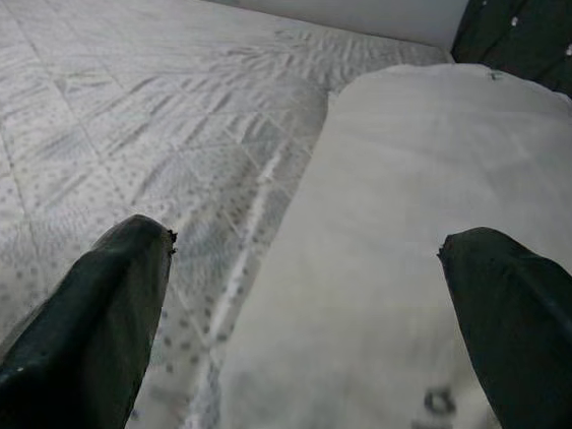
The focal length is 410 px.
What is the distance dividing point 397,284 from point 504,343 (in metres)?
0.154

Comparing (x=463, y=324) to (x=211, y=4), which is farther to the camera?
(x=211, y=4)

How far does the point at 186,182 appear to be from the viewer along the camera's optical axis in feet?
1.643

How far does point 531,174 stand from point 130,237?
295 millimetres

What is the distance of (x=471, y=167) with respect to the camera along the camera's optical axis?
30.1 centimetres

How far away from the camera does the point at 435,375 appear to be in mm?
203

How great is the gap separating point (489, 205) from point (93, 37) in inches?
34.62

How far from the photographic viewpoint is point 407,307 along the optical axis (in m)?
0.221

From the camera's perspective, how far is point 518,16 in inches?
31.25

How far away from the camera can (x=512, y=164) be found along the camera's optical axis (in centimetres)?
30.4

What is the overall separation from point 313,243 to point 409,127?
0.503ft

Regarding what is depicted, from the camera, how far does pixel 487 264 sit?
3.33 inches

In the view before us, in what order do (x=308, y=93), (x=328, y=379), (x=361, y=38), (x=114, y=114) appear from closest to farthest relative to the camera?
(x=328, y=379)
(x=114, y=114)
(x=308, y=93)
(x=361, y=38)

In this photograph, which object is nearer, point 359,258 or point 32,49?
point 359,258

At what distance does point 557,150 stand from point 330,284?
0.711ft

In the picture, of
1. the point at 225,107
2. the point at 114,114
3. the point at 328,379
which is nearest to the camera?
the point at 328,379

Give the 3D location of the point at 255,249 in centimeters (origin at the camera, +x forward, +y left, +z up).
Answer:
(43.4, 3.2, -3.7)

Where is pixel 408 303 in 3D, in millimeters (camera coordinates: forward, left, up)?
(222, -66, -48)

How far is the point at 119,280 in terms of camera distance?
0.225 ft

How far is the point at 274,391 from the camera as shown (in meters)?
0.229

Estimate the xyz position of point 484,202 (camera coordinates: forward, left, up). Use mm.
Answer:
(269, -127, 7)

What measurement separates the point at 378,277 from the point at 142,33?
0.914 m

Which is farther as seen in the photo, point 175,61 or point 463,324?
point 175,61
